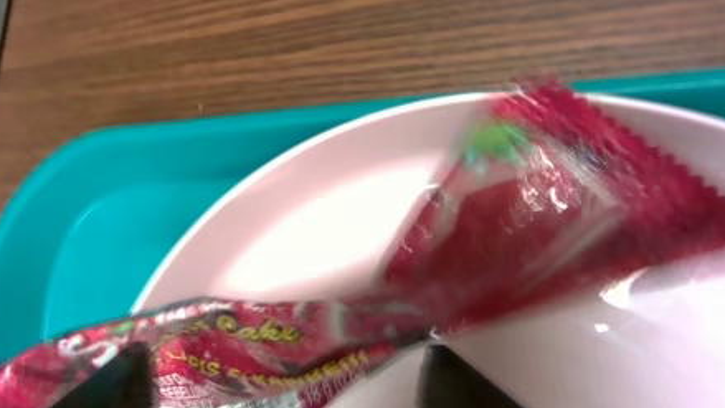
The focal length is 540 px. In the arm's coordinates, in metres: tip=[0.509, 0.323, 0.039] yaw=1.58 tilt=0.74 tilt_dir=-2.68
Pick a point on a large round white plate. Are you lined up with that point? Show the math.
Large round white plate: at (666, 375)
Where the gripper would land if it went straight down: (349, 352)
Offset right in the picture ≈ 0.066 m
Offset up in the picture ≈ -0.002 m
Picture right, in the arm's axes = (cos(yaw), sin(yaw)) = (cos(1.58), sin(1.58)) = (-0.009, 1.000)
Picture up, in the arm's axes = (-sin(yaw), cos(yaw)) = (-1.000, -0.009)
Move = offset right × picture right + offset up × picture up = 0.066 × (-0.009, 1.000) + (-0.002) × (-1.000, -0.009) = (0.001, 0.066) m
New position = tip + move = (0.509, 0.323) + (0.001, 0.066) = (0.510, 0.389) m
Distance to move = √(0.001² + 0.066²) = 0.066 m
Lined up (within 0.02 m)? 0.066 ≥ 0.02, so no
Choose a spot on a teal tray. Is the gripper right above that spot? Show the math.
Teal tray: at (113, 197)
Where the gripper would land if it went straight down: (349, 352)
Offset right in the picture ≈ -0.076 m
Offset up in the picture ≈ 0.044 m
Picture right, in the arm's axes = (cos(yaw), sin(yaw)) = (cos(1.58), sin(1.58)) = (-0.009, 1.000)
Picture up, in the arm's axes = (-sin(yaw), cos(yaw)) = (-1.000, -0.009)
Move = offset right × picture right + offset up × picture up = -0.076 × (-0.009, 1.000) + 0.044 × (-1.000, -0.009) = (-0.043, -0.076) m
New position = tip + move = (0.509, 0.323) + (-0.043, -0.076) = (0.466, 0.247) m
Distance to move = √((-0.043)² + (-0.076)²) = 0.087 m
Lined up (within 0.02 m)? 0.087 ≥ 0.02, so no
